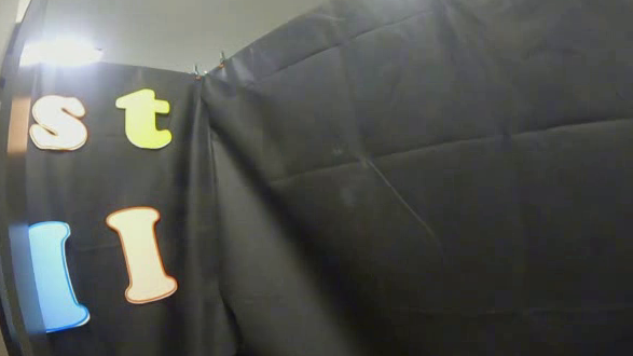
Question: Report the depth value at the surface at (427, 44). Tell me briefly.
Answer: The estimated depth of the surface at (427, 44) from the camera is 74.2 centimetres.

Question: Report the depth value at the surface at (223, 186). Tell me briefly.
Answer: The estimated depth of the surface at (223, 186) from the camera is 113.7 centimetres.

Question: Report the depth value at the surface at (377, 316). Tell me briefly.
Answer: The estimated depth of the surface at (377, 316) from the camera is 71.2 centimetres.

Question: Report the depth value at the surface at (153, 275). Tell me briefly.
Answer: The estimated depth of the surface at (153, 275) from the camera is 88.4 centimetres.

